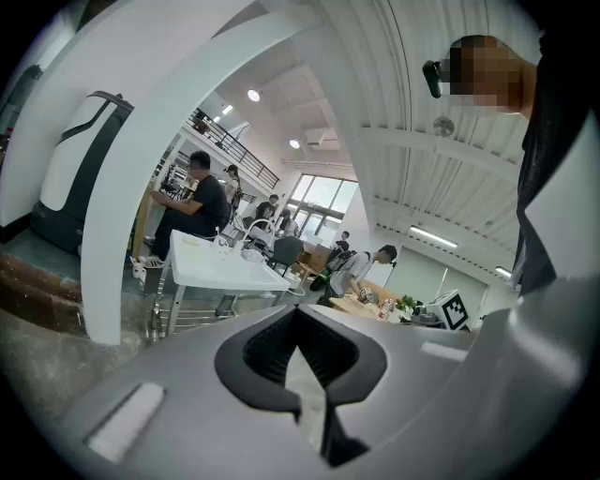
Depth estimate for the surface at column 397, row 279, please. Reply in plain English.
13.5 ft or so.

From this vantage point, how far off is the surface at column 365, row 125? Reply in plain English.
The surface at column 365, row 125 sits about 5.1 ft away.

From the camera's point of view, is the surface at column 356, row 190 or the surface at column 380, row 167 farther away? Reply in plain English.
The surface at column 356, row 190 is farther.

